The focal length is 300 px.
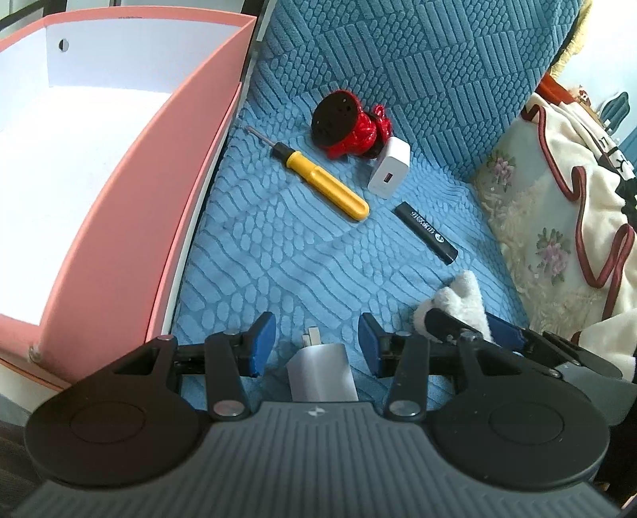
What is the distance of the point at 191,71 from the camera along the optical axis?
284 millimetres

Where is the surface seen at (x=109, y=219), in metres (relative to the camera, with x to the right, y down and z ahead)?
(-0.066, -0.010, 0.077)

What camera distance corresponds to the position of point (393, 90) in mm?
335

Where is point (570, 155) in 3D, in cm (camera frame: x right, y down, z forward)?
(33.9, -13.3, 28.7)

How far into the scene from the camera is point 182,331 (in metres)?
0.17

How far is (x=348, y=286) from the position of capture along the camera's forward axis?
0.24 meters

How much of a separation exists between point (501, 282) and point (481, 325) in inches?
6.20

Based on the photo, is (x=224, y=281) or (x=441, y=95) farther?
(x=441, y=95)

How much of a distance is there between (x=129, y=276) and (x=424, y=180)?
0.38m

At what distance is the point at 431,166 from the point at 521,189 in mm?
139

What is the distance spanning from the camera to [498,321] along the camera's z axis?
8.07 inches

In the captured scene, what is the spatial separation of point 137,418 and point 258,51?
0.36m

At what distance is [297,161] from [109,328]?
23.7cm

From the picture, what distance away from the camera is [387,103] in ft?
1.14

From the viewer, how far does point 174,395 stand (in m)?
0.06

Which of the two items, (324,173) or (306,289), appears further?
(324,173)

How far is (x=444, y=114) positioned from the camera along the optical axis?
1.159ft

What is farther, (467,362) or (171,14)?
(171,14)

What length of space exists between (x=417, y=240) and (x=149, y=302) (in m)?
0.26

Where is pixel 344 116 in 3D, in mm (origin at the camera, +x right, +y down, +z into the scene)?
(25, -145, 297)

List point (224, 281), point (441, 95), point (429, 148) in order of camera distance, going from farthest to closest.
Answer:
point (429, 148) → point (441, 95) → point (224, 281)

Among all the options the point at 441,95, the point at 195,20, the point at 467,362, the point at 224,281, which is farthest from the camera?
the point at 441,95

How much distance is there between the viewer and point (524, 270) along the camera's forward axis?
331 millimetres
